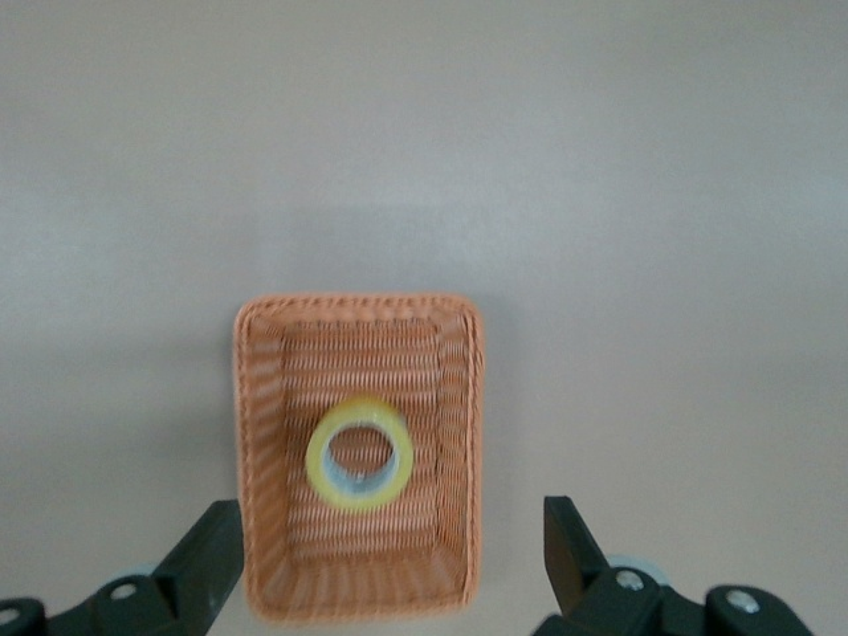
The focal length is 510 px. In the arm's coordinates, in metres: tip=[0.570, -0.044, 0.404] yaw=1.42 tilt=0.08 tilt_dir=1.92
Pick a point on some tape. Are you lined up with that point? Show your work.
Tape: pixel (349, 490)
Going straight down, the gripper lands at: (388, 346)
Gap right in the image ~ -0.044 m
Gap up in the image ~ -0.153 m
Image right, in the arm's axes = (cos(yaw), sin(yaw)) = (cos(1.42), sin(1.42)) = (0.150, 0.989)
Image up, in the arm's axes = (-sin(yaw), cos(yaw)) = (-0.989, 0.150)
Move = gap right * image right + gap up * image up = -0.044 * (0.150, 0.989) + (-0.153) * (-0.989, 0.150) = (0.145, -0.066) m
New position = tip + move = (0.570, -0.044) + (0.145, -0.066) = (0.715, -0.110) m
Length of the move = sqrt(0.145**2 + (-0.066)**2) = 0.159 m
Lined up (within 0.02 m)? 0.159 >= 0.02, so no
